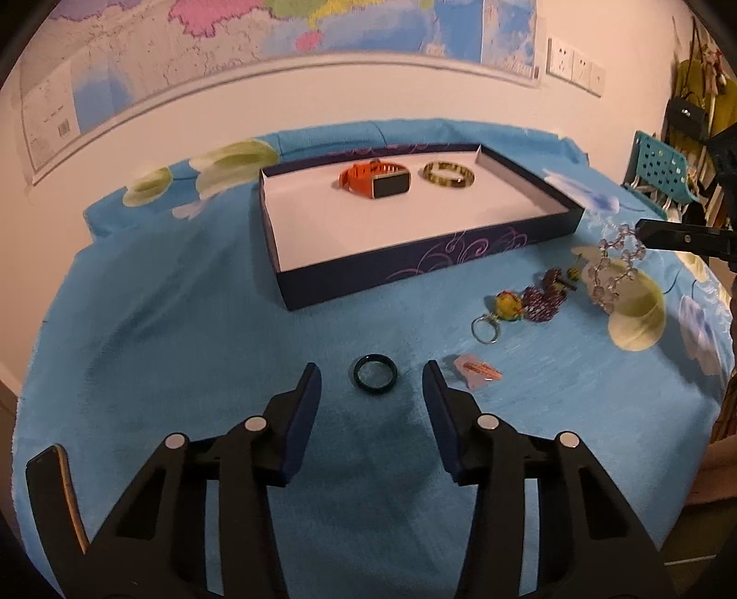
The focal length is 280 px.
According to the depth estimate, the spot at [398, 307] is 17.6 cm from the camera.
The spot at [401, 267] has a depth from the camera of 18.2 cm.
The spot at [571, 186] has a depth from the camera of 33.6 cm.
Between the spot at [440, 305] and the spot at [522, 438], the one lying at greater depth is the spot at [440, 305].
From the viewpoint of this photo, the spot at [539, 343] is 15.5 cm away.
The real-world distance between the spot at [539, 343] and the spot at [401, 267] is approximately 10.3 cm.
